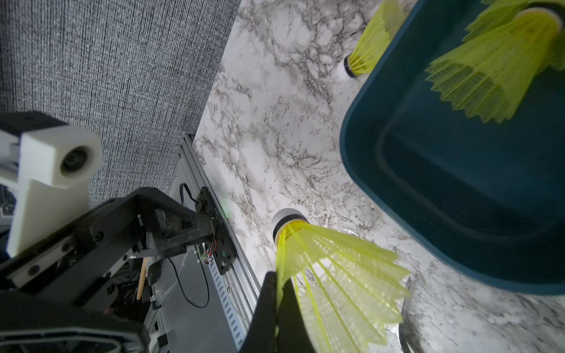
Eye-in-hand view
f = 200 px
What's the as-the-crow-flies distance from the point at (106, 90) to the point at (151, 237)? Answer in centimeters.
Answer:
46.6cm
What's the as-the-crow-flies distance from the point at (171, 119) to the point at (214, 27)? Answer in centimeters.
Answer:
27.1cm
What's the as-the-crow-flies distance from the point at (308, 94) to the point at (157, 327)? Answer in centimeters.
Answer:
90.2cm
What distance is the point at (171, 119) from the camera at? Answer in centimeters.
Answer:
60.0cm
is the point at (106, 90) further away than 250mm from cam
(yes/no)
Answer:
Yes
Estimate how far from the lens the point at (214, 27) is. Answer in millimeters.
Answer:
521mm
